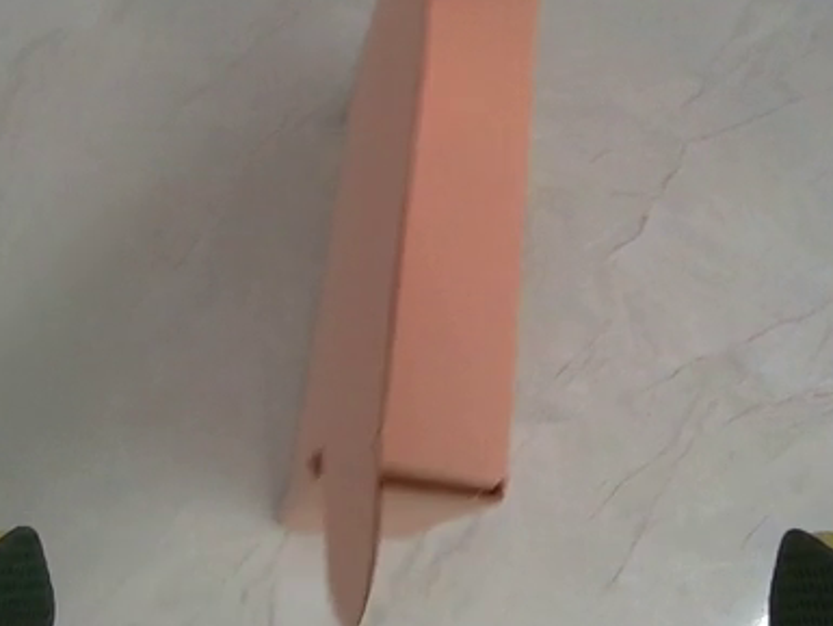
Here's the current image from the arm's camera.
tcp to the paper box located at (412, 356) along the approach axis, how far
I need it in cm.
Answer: Approx. 8.9 cm.
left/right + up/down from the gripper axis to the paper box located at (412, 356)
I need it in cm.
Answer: Right: 0.1 cm; down: 2.8 cm.
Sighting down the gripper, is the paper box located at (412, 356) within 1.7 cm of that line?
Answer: no
